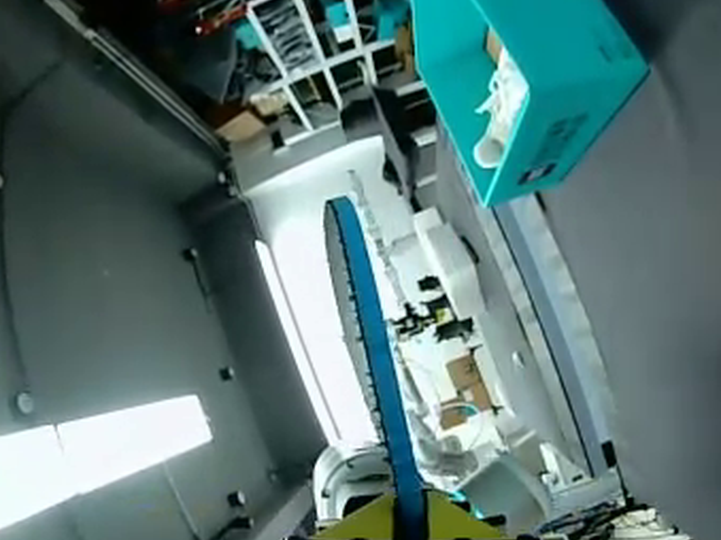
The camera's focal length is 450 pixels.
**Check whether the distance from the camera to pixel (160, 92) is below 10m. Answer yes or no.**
Yes

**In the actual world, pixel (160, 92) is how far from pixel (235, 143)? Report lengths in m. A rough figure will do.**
1.5m

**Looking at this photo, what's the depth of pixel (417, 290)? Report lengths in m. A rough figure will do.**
4.2m

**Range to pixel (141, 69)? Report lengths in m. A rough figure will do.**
3.4m

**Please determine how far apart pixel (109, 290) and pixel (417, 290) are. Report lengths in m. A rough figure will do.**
2.8m

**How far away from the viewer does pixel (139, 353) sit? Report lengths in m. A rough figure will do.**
3.4m

